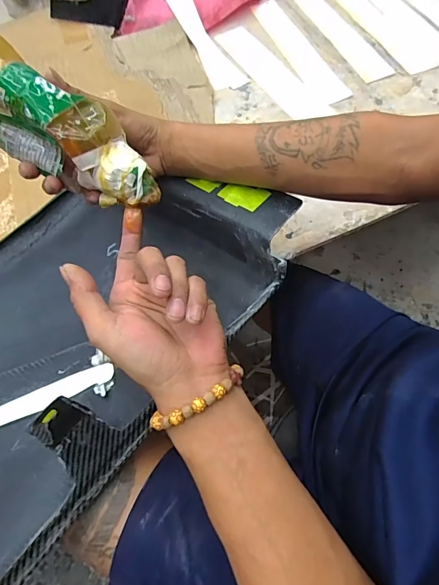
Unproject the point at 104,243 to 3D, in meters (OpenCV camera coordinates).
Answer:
(-0.147, -0.064, 0.505)

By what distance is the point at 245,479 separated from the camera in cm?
27.2

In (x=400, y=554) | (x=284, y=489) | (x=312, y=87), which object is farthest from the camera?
(x=312, y=87)

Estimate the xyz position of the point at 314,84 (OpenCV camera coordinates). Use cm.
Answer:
(17.7, -38.7, 69.2)

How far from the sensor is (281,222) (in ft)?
1.271

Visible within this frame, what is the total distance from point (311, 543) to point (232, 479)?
62 mm

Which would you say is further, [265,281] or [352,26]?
[352,26]

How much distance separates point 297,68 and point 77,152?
58.3 cm

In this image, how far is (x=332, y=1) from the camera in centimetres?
79.7

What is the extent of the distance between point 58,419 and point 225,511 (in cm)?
15.3

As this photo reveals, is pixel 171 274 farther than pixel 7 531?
No

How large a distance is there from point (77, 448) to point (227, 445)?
0.153 meters

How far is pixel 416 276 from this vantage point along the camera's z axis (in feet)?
3.625

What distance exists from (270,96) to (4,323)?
1.861ft

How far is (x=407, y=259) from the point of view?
1.127 metres

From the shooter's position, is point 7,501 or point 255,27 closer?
point 7,501

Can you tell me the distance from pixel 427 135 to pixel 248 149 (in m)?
0.156

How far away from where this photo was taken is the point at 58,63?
2.505 ft

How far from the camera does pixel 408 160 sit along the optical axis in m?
0.320

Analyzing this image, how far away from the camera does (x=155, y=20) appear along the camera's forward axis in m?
0.783

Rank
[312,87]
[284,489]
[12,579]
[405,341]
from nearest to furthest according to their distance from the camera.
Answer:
[284,489], [12,579], [405,341], [312,87]

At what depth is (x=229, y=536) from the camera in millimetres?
267

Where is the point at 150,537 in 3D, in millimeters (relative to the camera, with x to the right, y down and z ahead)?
(-57, 203, 356)
